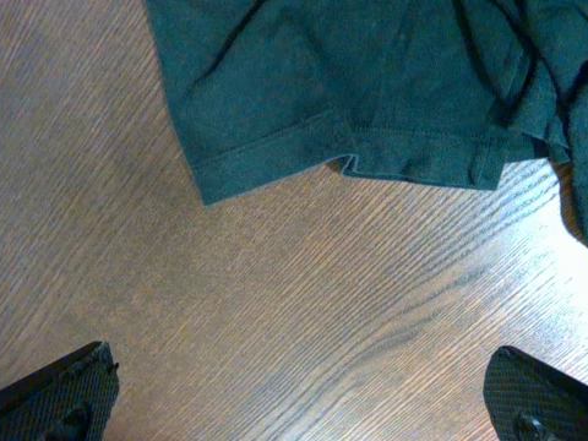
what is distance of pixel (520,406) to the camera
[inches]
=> 3.2
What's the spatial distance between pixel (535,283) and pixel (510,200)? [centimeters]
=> 4.9
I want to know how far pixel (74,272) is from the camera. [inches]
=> 9.8
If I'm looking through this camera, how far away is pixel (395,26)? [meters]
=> 0.191
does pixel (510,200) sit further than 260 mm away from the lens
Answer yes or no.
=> no
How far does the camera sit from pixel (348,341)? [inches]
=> 9.2
